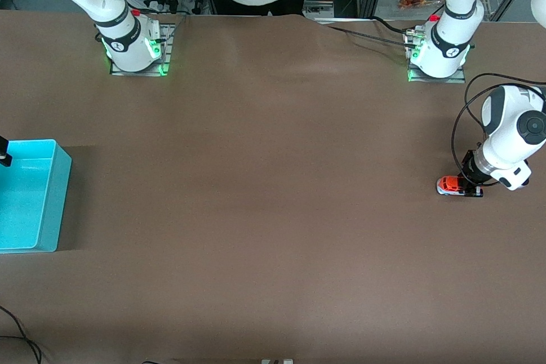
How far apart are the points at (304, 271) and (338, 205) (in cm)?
22.2
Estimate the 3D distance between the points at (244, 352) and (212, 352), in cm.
8.7
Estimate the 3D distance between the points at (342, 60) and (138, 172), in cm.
76.3
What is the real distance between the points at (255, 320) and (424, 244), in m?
0.53
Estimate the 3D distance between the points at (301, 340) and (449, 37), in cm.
98.4
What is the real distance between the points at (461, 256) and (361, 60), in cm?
71.1
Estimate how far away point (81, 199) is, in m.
1.11
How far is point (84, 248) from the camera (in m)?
1.06
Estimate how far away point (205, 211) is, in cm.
109.9
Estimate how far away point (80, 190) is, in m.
1.12
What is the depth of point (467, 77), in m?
1.25
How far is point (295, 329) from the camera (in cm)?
99.2
